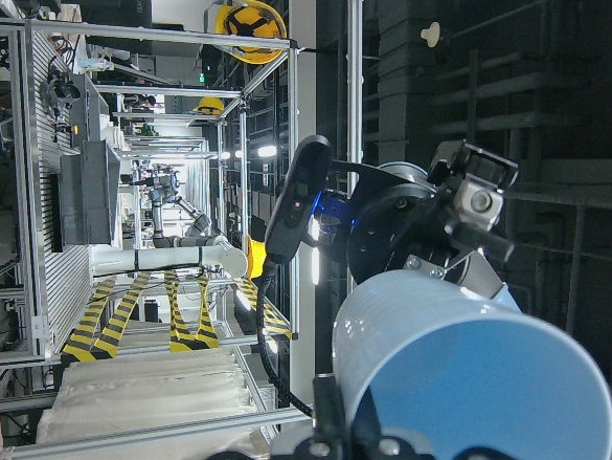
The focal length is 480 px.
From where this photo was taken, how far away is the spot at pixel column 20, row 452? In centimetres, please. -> around 130.1 cm
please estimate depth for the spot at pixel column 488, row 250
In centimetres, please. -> around 21.4 cm
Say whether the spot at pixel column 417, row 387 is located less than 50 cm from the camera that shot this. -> yep
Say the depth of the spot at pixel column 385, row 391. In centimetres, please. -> around 20.0 cm
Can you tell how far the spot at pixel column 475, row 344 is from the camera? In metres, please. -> around 0.192 m
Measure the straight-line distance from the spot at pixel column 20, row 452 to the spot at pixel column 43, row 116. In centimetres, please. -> around 112.8 cm
